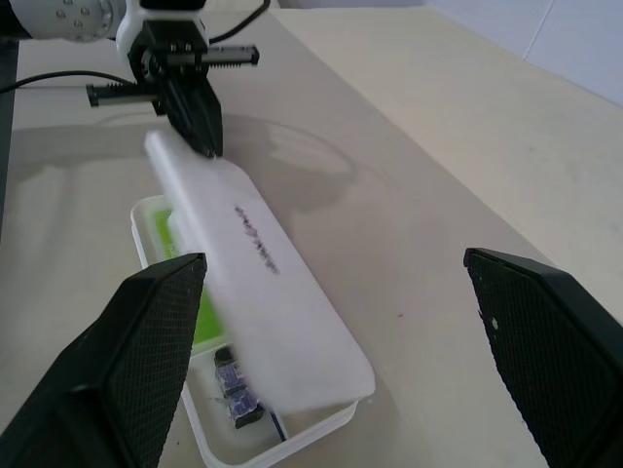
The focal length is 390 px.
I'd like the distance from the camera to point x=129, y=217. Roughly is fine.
Around 29 cm.
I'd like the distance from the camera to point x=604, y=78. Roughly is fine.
Around 55 cm.
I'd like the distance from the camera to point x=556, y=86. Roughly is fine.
Around 58 cm.
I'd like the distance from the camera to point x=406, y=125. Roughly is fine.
Around 45 cm.
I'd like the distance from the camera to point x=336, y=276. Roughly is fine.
Around 27 cm.
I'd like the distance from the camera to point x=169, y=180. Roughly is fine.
Around 26 cm.
